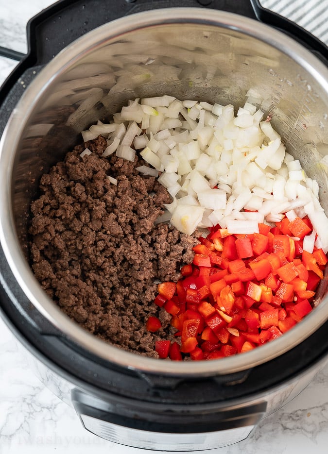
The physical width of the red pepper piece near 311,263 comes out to nine millimetres.
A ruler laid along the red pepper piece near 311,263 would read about twenty-three millimetres.
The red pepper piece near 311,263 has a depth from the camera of four hundred seventy-seven millimetres.
